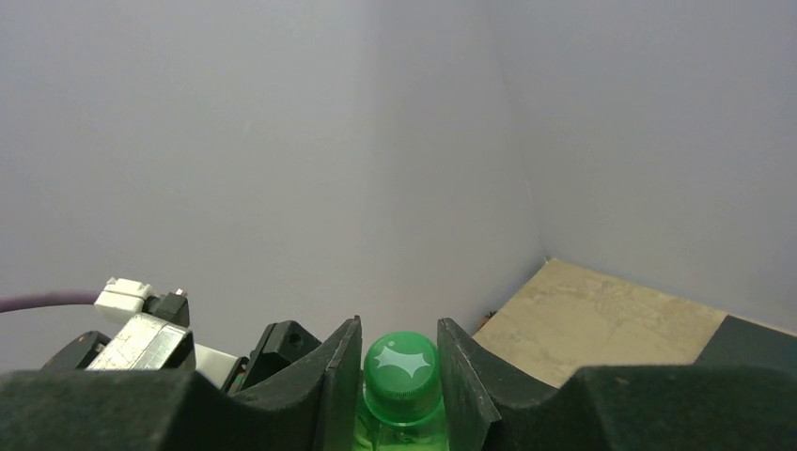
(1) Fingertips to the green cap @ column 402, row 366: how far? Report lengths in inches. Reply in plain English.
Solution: roughly 0.6in
